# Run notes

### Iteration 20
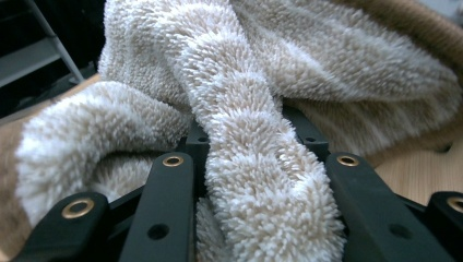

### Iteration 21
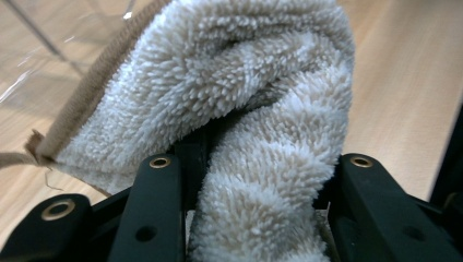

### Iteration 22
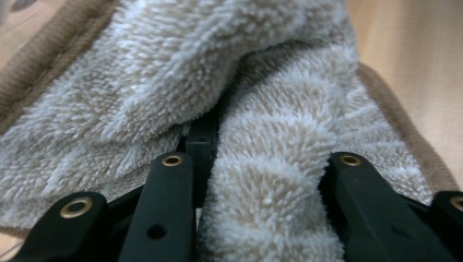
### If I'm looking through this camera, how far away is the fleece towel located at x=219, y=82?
~8 cm

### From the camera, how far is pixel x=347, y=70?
~8 cm

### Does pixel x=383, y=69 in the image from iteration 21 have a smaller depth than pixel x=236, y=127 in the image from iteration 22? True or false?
false

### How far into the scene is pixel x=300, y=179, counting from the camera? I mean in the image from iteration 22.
~6 cm

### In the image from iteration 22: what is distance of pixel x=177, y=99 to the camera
~8 cm

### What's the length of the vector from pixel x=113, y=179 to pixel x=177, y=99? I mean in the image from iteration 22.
~4 cm

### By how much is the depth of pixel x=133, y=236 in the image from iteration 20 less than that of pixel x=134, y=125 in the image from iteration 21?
3 cm

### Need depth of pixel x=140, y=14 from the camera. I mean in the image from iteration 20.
~9 cm

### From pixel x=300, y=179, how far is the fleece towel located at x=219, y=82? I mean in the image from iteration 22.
~4 cm

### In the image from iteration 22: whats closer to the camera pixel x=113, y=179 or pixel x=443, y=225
pixel x=443, y=225

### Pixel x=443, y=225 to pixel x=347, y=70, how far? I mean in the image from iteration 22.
~5 cm

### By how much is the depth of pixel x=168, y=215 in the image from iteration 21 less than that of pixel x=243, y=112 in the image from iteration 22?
2 cm

